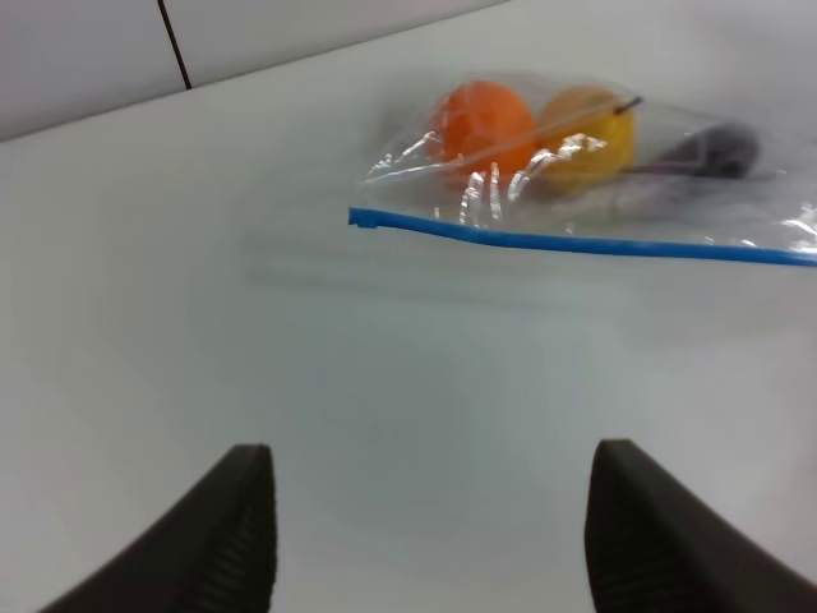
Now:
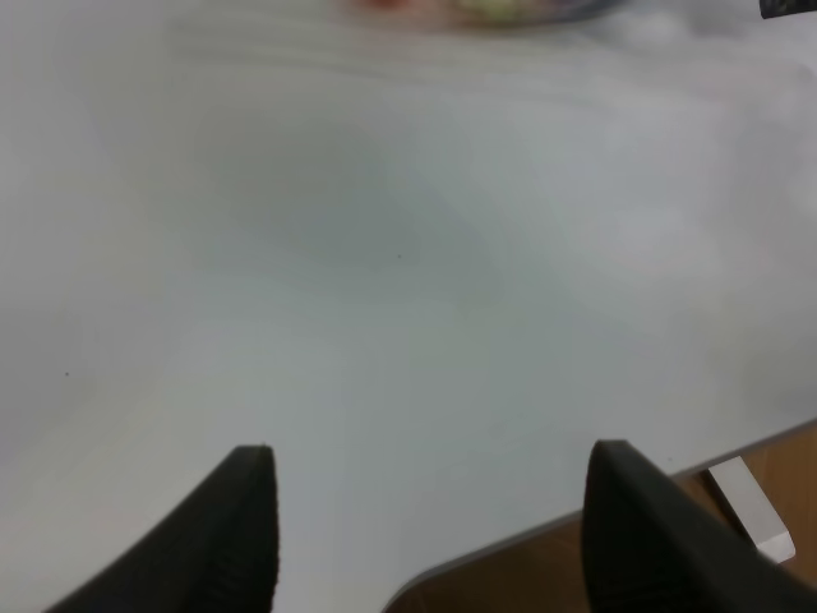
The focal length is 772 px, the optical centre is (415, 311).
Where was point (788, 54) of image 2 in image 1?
out of view
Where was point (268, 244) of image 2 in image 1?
[377, 564]
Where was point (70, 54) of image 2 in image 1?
[139, 291]
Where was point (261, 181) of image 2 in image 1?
[360, 470]
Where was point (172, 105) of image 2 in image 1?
[257, 361]
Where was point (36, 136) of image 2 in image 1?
[120, 421]
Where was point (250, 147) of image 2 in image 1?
[345, 419]
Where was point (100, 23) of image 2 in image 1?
[165, 238]
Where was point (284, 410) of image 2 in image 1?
out of view
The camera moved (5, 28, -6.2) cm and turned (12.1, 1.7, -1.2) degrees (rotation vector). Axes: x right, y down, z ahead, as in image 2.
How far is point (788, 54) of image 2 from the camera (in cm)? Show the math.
In image 1: out of view, so can't triangulate
Depth by eye ≈ 64.7 cm
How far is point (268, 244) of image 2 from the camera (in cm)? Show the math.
In image 1: (377, 564)
Lens distortion: small
Without the rotation = (377, 564) rotated by (-12.1, -1.7, 1.2) degrees = (341, 761)
Disparity in y = 761 - 244 = 517 px
Pixels from centre = 761 - 311 = 450 px
Depth = (focal length · move down - pixels from centre · move ahead) / disparity = (772 · 28 - 450 · (-6.2)) / 517 = (21616 - (-2790)) / 517 = 24406 / 517 = 47.2 cm
